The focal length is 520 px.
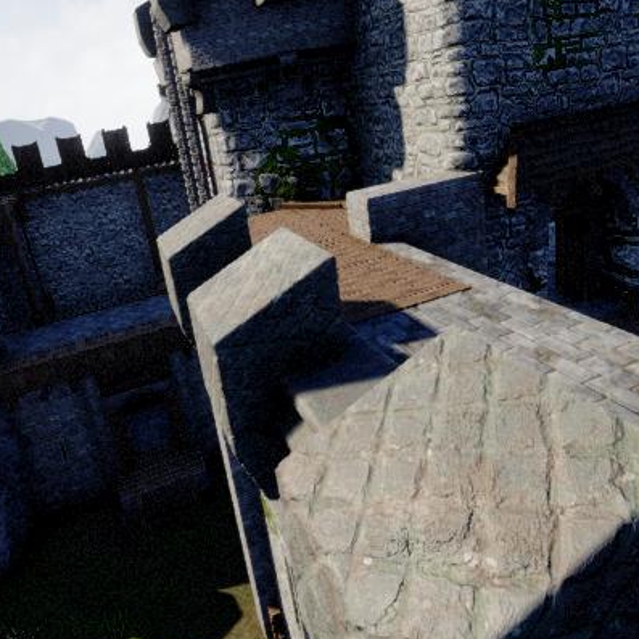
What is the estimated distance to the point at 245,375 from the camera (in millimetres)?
4639

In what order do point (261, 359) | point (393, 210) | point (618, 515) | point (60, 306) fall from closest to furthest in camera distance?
point (618, 515) < point (261, 359) < point (393, 210) < point (60, 306)

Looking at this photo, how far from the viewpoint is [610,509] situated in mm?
2052

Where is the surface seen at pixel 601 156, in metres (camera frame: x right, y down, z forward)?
(6.49, -3.85, 12.27)

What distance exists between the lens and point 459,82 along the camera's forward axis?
11082 mm

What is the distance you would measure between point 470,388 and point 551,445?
1.60 ft

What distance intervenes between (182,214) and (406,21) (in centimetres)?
1514

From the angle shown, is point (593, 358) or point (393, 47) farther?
point (393, 47)

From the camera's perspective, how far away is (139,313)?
1994cm

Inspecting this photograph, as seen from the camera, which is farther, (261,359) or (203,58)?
(203,58)

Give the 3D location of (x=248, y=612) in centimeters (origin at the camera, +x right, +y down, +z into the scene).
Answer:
(-203, 780, 1517)

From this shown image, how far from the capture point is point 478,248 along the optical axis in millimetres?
12480

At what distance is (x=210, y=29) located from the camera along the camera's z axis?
44.9 feet

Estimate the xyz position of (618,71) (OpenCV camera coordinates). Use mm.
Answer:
(7173, -6033, 12470)

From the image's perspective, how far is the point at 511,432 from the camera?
2.46 meters

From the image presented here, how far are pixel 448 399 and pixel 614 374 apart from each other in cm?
420

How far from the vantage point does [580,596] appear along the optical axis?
2008 mm

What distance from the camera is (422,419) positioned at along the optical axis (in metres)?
2.74

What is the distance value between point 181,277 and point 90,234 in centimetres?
1797

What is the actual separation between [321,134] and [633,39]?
802 cm

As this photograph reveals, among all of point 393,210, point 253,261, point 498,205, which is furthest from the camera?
point 498,205

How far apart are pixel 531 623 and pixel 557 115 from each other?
12.8m

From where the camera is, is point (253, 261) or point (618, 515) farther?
point (253, 261)
